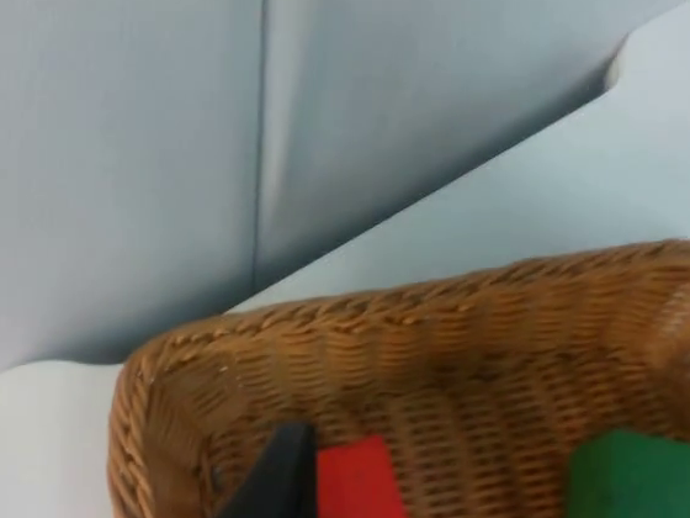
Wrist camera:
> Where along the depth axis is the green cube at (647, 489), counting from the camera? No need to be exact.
301mm.
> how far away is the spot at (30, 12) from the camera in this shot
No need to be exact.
198mm, roughly.
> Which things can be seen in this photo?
A brown woven basket, a red block, a green block, a blurry dark shape at the bottom edge, a white surface and a pale grey backdrop.
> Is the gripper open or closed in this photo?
It can't be told from this view, because only a blurry dark shape that may be part of the gripper shows at the bottom edge.
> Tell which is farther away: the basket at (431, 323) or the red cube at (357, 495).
The basket is more distant.
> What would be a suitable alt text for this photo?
A brown woven basket holding a red block and a green block, on a white surface in front of a pale grey backdrop.
